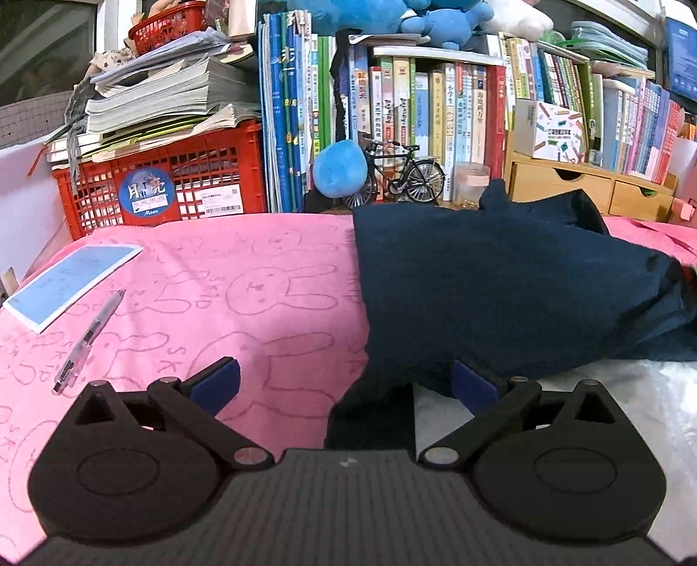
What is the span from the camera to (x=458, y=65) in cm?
37.8

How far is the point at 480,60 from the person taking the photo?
0.358 meters

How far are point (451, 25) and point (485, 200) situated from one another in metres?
0.280

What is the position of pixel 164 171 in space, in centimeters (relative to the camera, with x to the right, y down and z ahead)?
(-25.5, -15.4, 38.3)

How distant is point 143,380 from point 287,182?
31.9 centimetres

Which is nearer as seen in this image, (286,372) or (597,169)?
(286,372)

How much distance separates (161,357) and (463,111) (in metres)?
0.487

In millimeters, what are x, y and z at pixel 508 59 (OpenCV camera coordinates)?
(263, -363, 390)

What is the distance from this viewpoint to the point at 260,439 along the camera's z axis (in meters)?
0.152

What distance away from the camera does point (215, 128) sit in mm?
300

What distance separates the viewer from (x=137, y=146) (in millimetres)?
294

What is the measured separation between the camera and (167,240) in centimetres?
37.2

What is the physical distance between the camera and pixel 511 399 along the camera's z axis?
0.259 feet

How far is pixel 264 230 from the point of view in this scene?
0.383 meters

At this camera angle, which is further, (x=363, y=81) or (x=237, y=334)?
(x=363, y=81)

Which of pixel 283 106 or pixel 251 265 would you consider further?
pixel 283 106

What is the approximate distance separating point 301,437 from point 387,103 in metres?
0.430

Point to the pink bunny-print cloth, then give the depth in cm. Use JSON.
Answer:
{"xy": [269, 278], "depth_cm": 29.0}
